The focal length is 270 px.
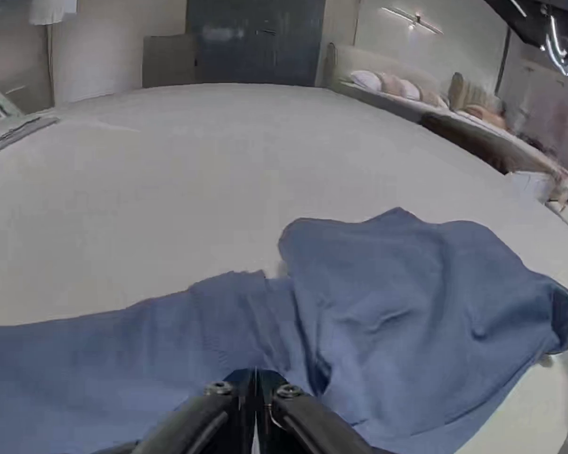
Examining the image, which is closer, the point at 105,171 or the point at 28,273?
the point at 28,273

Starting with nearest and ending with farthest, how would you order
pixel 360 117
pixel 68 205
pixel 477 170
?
1. pixel 68 205
2. pixel 477 170
3. pixel 360 117

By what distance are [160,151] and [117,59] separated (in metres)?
2.516

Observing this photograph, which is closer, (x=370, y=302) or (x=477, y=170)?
(x=370, y=302)

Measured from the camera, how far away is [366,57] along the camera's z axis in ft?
8.650

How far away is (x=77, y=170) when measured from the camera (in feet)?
0.927

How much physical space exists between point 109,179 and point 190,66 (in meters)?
1.823

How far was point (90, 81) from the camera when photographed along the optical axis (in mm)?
1847

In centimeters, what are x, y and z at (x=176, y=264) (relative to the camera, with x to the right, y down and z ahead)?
(-7.4, 2.5, 17.3)

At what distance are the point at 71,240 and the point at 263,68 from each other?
293.5 cm

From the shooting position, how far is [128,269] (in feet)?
0.530

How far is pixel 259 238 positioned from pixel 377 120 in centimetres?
71.9

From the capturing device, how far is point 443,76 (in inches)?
128.88

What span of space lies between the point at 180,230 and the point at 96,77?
2.740 m

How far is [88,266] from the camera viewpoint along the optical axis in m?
0.157

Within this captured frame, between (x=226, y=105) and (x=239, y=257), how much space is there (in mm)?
577

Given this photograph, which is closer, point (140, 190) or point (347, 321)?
point (347, 321)

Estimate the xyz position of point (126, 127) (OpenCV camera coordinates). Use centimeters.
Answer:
(-30.4, -20.7, 45.0)

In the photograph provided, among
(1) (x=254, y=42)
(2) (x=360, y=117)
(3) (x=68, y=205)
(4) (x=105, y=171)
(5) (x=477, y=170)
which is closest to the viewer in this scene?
(3) (x=68, y=205)

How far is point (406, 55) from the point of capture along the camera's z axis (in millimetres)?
2911

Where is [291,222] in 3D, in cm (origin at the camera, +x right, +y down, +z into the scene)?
(0.6, -0.4, 22.6)

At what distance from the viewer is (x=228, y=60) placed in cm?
238.5

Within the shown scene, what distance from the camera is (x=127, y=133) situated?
41.3cm
